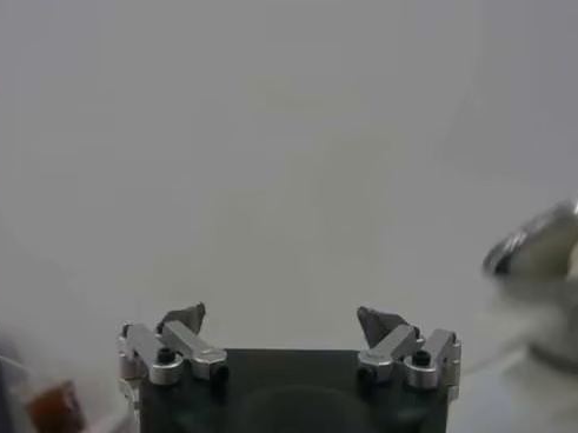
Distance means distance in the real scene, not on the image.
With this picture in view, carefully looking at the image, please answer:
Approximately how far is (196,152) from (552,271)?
55.7cm

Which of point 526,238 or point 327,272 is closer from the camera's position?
point 526,238

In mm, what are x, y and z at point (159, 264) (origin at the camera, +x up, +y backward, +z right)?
(-88, -703, -240)

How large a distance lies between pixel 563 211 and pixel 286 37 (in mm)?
505

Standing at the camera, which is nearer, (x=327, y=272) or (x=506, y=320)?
(x=506, y=320)

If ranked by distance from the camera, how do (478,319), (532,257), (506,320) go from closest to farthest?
1. (506,320)
2. (532,257)
3. (478,319)

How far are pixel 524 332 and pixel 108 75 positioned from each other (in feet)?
2.46

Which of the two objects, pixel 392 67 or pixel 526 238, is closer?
pixel 526 238

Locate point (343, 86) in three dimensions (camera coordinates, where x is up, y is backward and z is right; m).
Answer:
(0.227, -0.683, 0.093)

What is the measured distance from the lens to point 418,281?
670 millimetres

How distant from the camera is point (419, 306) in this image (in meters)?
0.67

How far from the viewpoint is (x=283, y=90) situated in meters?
0.69

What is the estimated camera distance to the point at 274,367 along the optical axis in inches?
6.28

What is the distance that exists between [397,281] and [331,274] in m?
0.11

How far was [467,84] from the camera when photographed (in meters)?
0.67

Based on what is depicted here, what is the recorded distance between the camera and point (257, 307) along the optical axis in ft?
2.26

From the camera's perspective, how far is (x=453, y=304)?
2.180 feet

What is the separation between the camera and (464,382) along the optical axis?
62.5 centimetres

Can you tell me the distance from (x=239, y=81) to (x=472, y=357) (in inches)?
24.34

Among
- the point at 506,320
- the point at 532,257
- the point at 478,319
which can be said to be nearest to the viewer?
the point at 506,320

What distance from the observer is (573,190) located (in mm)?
649

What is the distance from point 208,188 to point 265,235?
5.27 inches

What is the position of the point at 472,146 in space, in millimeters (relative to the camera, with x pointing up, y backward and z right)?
(117, -665, 307)
